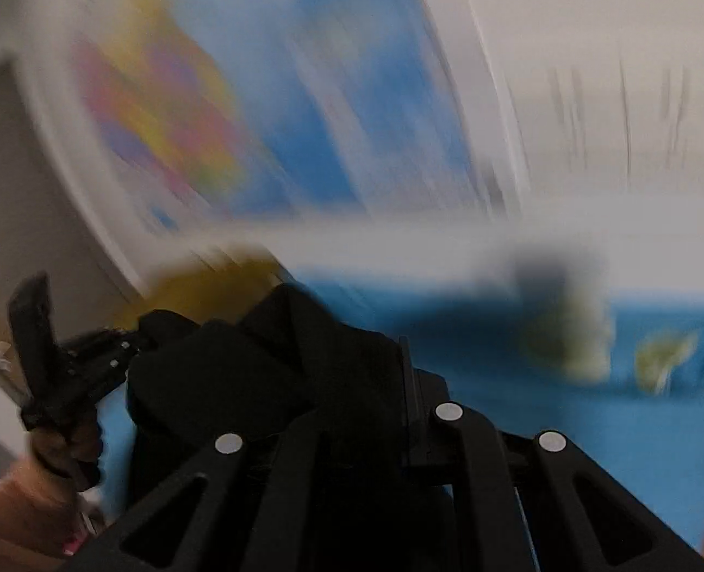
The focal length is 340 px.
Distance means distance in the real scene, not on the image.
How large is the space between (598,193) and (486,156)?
110 millimetres

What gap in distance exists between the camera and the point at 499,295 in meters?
0.38

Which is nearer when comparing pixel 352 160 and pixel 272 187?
pixel 352 160

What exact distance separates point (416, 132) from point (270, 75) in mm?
172

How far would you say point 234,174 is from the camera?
470 mm

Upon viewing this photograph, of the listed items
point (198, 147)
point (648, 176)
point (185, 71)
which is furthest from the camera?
point (198, 147)

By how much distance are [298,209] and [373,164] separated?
0.514 feet

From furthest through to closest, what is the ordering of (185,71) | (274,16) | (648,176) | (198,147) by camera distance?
(198,147)
(185,71)
(274,16)
(648,176)

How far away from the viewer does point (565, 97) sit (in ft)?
0.61

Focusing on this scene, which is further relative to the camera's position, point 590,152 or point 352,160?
point 352,160

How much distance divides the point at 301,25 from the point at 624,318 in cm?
45.7

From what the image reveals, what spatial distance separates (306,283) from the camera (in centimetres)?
57.1

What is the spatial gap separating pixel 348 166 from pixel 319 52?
13.5cm

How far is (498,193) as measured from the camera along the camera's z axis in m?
0.29

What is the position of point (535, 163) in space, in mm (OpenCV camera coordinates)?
(158, -106, 246)

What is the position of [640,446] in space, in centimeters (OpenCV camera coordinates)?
(25.2, 15.2, 19.0)

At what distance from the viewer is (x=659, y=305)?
0.25 m

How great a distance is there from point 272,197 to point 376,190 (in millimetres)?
177

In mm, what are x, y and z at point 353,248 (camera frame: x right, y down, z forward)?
(1, -53, 470)

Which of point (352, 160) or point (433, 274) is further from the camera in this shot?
point (433, 274)

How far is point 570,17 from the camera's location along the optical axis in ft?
0.45

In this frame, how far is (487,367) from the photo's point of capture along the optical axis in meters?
0.34

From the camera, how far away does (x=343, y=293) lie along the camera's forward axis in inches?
20.55
